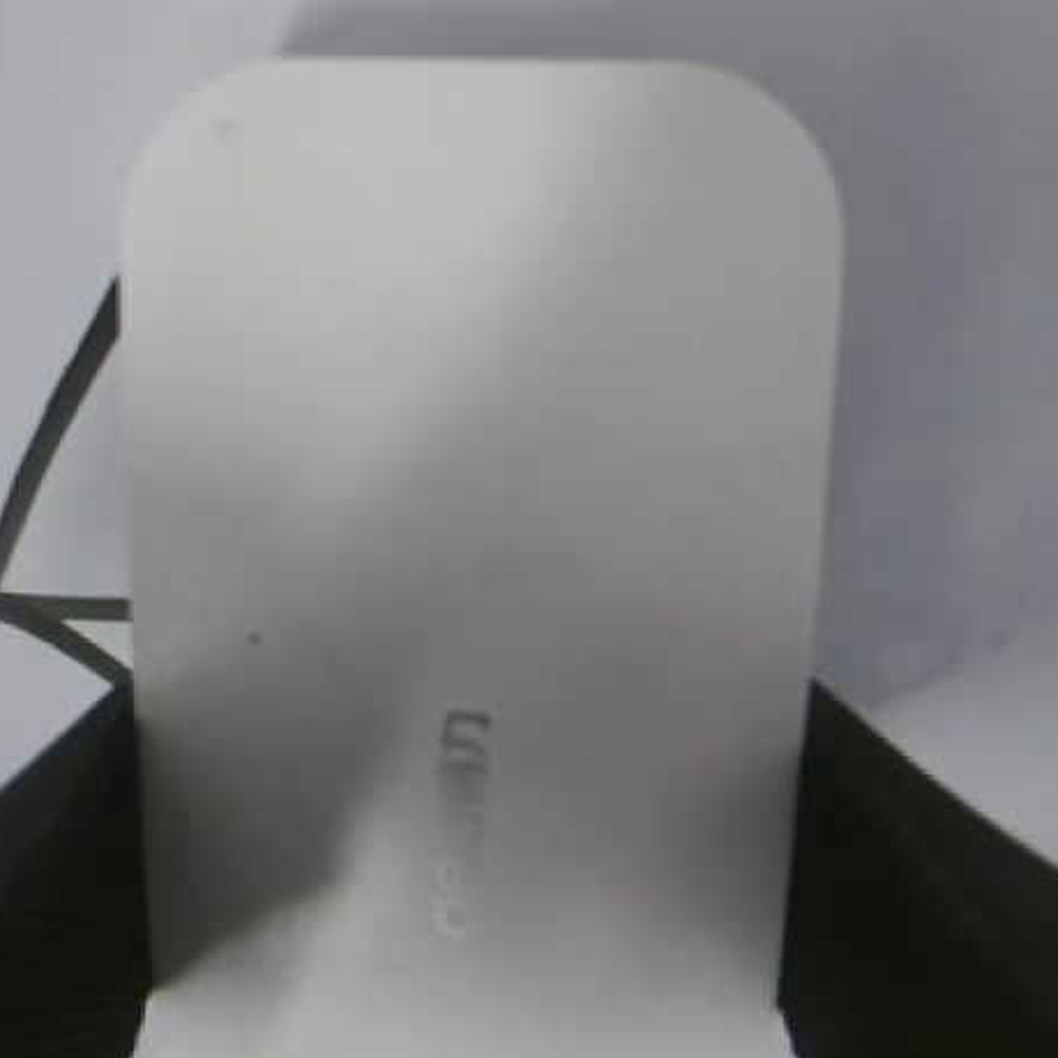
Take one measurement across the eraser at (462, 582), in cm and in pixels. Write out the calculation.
Real span: about 6.0 cm
Edge pixels: (132, 582), (817, 582)
Span in the image = 817 - 132 = 685 px
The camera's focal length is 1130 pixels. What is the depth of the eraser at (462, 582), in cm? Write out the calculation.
Distance = focal length * real span / span in the image = 1130 * 6.0 / 685 = 9.9 cm
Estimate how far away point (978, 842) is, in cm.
8.5
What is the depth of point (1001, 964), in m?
0.070
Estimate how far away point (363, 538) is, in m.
0.097
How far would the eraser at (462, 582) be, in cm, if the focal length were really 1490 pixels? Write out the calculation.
Distance = focal length * real span / span in the image = 1490 * 6.0 / 685 = 13.1 cm
